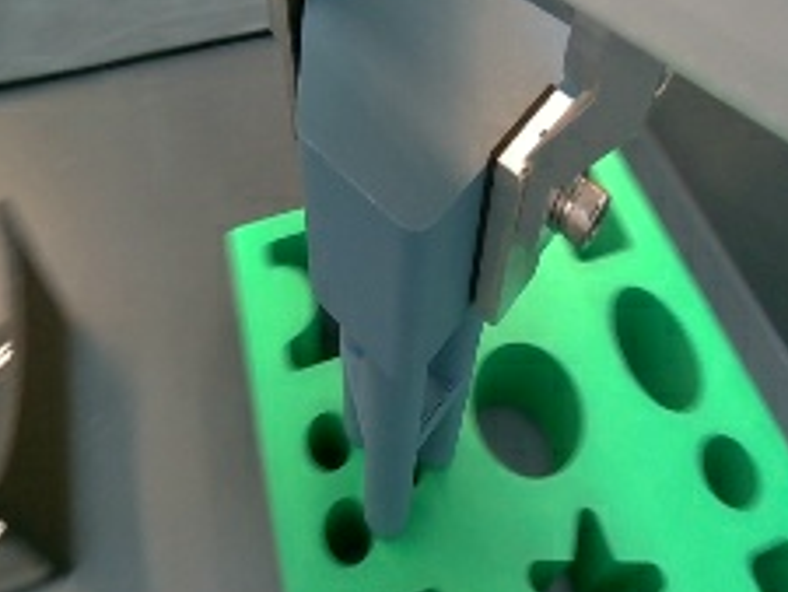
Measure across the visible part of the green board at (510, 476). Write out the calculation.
True span ≈ 23.1 cm
Edges: (275, 516), (779, 432)
Span in the image = √((779 − 275)² + (516 − 432)²) = 511 px
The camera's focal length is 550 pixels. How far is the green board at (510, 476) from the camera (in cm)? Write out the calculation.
Depth = focal length × true span / span in the image = 550 × 23.1 / 511 = 24.9 cm
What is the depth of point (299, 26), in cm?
14.3
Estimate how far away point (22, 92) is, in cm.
40.7
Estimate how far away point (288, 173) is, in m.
0.380
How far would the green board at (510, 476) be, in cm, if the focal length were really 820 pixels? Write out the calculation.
Depth = focal length × true span / span in the image = 820 × 23.1 / 511 = 37.1 cm
